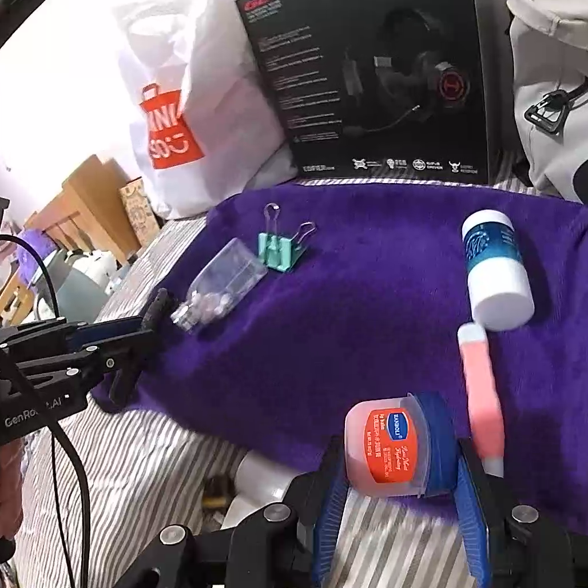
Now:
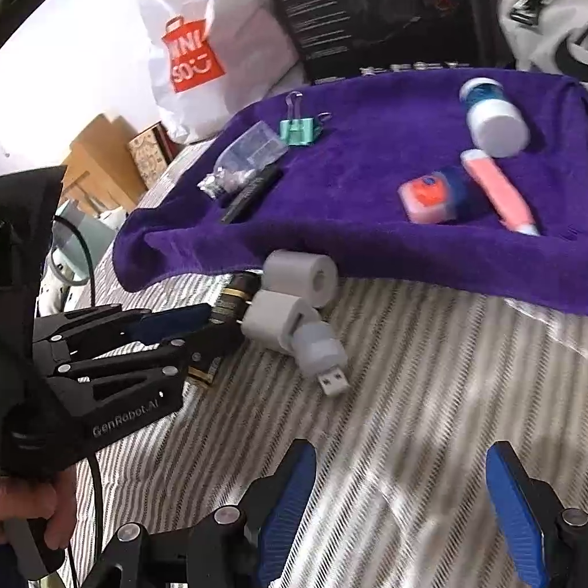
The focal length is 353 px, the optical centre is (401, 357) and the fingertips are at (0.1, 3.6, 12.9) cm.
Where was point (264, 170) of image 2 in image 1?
[241, 300]
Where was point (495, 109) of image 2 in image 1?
[500, 278]
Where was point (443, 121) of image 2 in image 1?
[443, 257]
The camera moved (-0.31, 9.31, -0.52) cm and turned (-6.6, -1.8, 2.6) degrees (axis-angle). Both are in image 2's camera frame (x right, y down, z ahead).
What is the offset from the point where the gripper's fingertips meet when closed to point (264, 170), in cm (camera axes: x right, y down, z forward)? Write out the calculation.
Same point in image 1: (241, 300)
Lens distortion: too large to triangulate
Depth by eye ≈ 25.0 cm
Right of the camera ≈ -11.5 cm
Down from the camera ≈ -15.7 cm
Offset = (right, down, depth) - fingertips = (-11.5, -15.7, 25.0) - (0.1, 3.6, 12.9) = (-11.6, -19.3, 12.1) cm
Is that point where the fingertips would close? no
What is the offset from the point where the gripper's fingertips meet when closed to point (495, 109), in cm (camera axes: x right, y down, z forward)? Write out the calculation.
Same point in image 1: (500, 278)
Lens distortion: too large to triangulate
Depth by eye ≈ 17.9 cm
Right of the camera ≈ 6.0 cm
Down from the camera ≈ -15.9 cm
Offset = (right, down, depth) - fingertips = (6.0, -15.9, 17.9) - (0.1, 3.6, 12.9) = (5.9, -19.5, 5.0) cm
Is that point where the fingertips would close? no
